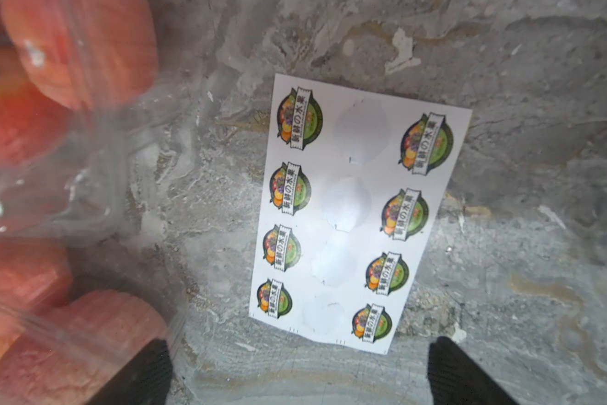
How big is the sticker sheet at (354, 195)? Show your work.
Physical size: about 12.0 cm
Edge pixels: (327, 342), (373, 93)
Apparent size = sqrt((373 - 327)^2 + (342 - 93)^2) = 253 px
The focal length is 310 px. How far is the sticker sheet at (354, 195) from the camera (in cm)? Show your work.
Distance = focal length * physical size / apparent size = 310 * 12.0 / 253 = 14.7 cm
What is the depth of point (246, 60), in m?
0.122
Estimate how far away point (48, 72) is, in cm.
10.4
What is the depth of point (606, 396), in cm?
14.3
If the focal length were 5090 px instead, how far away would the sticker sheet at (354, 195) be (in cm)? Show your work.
Distance = focal length * physical size / apparent size = 5090 * 12.0 / 253 = 241.4 cm
